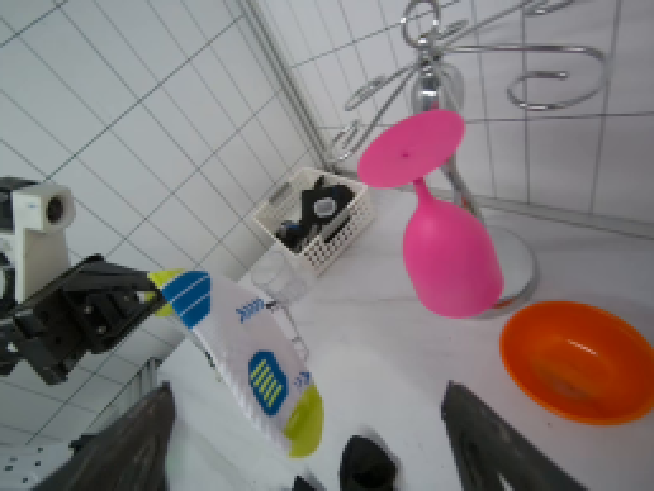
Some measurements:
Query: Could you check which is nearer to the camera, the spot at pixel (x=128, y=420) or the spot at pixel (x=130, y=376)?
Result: the spot at pixel (x=128, y=420)
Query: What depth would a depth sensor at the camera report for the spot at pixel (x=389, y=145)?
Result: 9 in
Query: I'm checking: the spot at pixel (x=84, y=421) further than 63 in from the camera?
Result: no
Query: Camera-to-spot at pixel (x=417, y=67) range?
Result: 10 in
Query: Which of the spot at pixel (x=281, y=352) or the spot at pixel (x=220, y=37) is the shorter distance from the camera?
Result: the spot at pixel (x=281, y=352)
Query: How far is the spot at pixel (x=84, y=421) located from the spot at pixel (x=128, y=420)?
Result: 35 in
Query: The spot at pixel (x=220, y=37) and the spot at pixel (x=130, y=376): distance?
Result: 32 in
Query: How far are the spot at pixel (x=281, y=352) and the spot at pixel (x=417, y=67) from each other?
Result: 11 in
